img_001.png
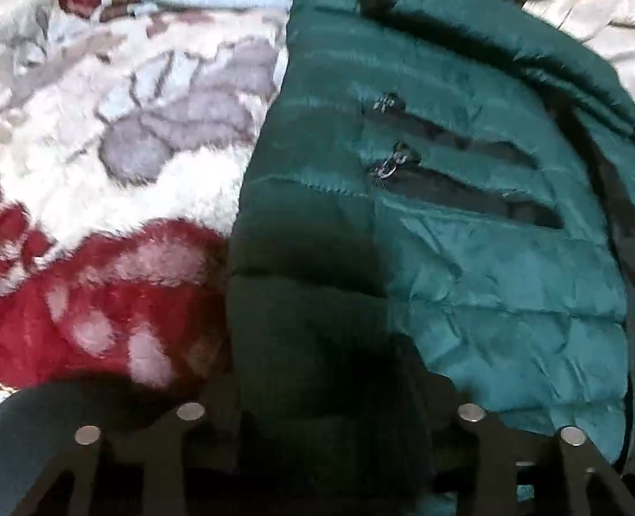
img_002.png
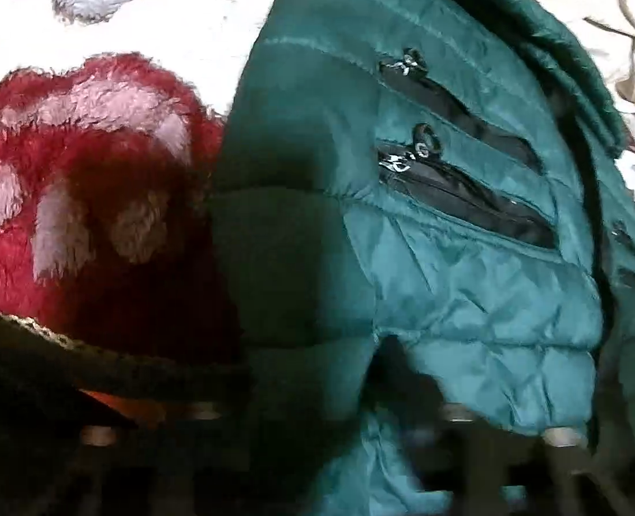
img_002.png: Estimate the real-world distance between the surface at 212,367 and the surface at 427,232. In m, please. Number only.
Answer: 0.080
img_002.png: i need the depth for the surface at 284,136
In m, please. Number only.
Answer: 0.094
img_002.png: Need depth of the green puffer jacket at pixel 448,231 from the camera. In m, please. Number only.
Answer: 0.112
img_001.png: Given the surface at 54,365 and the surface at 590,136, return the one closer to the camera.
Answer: surface at 54,365
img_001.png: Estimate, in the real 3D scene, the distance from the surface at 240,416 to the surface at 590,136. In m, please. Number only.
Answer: 0.278
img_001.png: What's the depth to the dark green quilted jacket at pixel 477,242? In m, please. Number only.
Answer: 0.131
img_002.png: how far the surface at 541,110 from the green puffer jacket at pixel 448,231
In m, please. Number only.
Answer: 0.146
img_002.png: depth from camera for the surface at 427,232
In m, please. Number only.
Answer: 0.108
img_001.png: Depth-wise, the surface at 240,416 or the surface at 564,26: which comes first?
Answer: surface at 240,416
